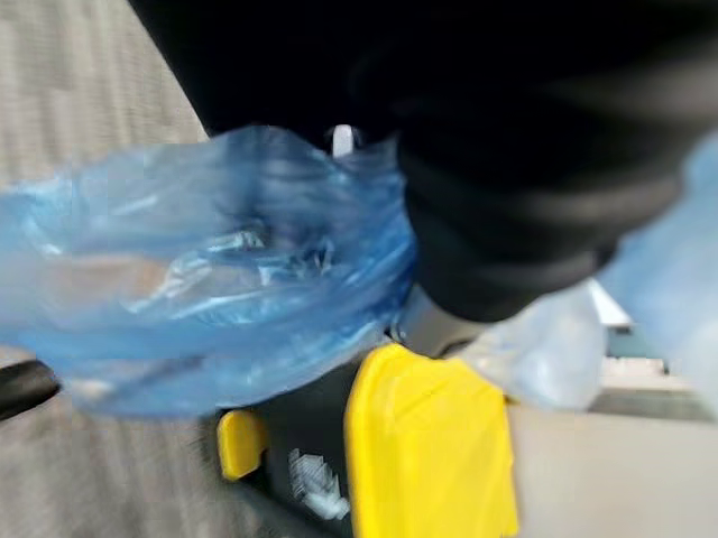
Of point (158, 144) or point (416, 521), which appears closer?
point (416, 521)

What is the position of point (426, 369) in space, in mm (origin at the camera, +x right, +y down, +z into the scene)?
(75, 98, 431)

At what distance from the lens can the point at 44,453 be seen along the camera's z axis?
48.0 centimetres

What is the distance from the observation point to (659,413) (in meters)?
0.473

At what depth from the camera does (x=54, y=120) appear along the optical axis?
0.513m

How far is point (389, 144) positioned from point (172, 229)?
0.075 m

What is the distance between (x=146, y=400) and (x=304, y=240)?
7.6 cm

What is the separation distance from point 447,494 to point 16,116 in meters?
0.773

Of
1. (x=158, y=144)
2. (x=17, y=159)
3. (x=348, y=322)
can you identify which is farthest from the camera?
(x=158, y=144)

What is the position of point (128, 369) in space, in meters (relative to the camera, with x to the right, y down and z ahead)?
(-0.079, 0.027, 0.118)

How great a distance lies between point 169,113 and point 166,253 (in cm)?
66.1

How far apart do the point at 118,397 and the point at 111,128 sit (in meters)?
0.625

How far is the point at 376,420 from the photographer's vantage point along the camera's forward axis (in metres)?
0.373

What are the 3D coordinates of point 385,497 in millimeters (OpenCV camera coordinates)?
(21, 219, 371)

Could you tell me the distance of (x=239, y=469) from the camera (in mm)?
619

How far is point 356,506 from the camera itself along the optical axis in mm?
369

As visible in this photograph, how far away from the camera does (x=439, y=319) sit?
9.2cm

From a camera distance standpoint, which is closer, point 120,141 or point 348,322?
point 348,322

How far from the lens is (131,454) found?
552 mm

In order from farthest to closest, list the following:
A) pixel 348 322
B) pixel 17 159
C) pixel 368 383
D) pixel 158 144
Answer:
pixel 158 144 > pixel 17 159 > pixel 368 383 > pixel 348 322

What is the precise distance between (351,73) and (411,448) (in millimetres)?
401

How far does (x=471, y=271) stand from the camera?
0.067 meters

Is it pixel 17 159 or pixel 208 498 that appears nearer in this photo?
pixel 17 159
